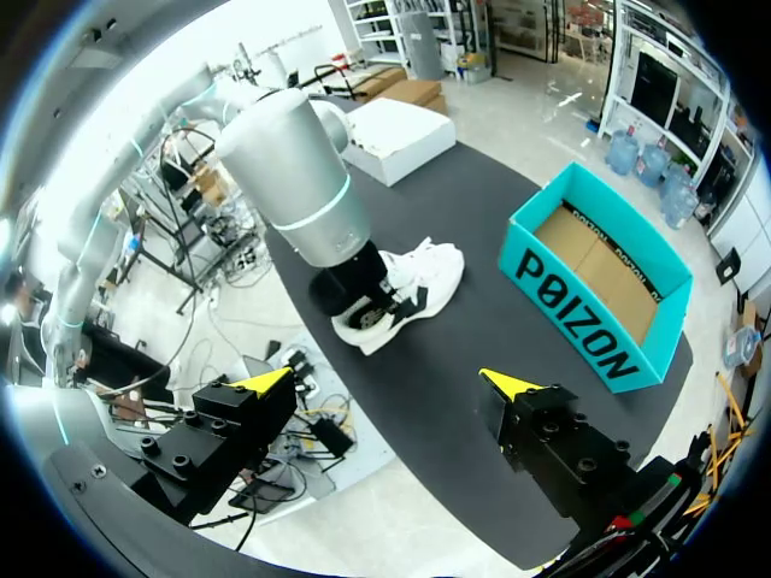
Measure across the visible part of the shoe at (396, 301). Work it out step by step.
True span ≈ 25.9 cm
Edge pixels: (361, 350), (438, 244)
Apparent span = sqrt((438 - 361)^2 + (350 - 244)^2) = 131 px
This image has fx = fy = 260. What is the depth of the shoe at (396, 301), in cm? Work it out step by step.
Distance from the camera = focal length * true span / apparent span = 260 * 25.9 / 131 = 51.4 cm
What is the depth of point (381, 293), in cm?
37.5
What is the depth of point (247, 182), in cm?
18.7
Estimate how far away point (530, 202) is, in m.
0.398
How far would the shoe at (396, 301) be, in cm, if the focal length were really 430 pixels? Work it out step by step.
Distance from the camera = focal length * true span / apparent span = 430 * 25.9 / 131 = 85.0 cm
